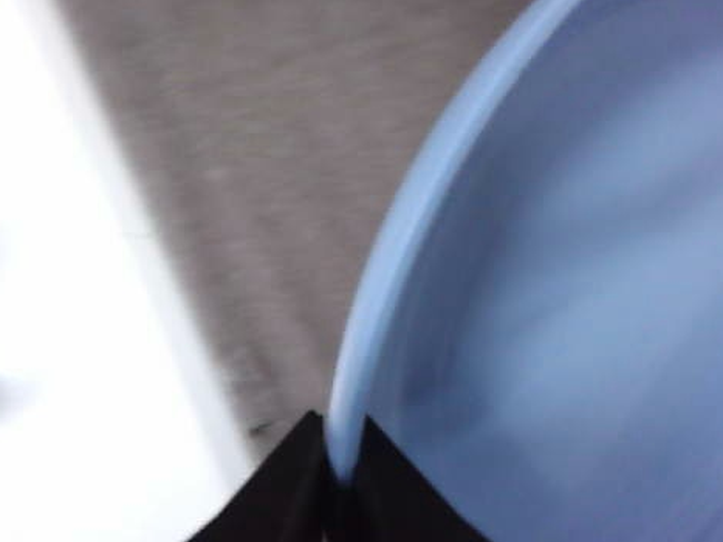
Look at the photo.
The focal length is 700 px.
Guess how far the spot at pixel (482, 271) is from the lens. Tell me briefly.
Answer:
It's 0.145 metres away.
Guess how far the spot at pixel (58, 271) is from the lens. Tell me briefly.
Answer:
It's 0.292 metres away.
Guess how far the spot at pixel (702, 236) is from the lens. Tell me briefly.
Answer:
It's 0.171 metres away.
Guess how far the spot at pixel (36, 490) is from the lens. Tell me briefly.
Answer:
It's 0.276 metres away.
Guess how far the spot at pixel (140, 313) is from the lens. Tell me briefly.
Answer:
It's 0.293 metres away.
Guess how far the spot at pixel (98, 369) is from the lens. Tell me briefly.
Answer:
It's 0.287 metres away.
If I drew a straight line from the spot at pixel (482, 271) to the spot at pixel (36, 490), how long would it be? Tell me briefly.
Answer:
Estimated: 0.221 metres.
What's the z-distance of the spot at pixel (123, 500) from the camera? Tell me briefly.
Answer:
The camera is 0.279 metres from the spot at pixel (123, 500).
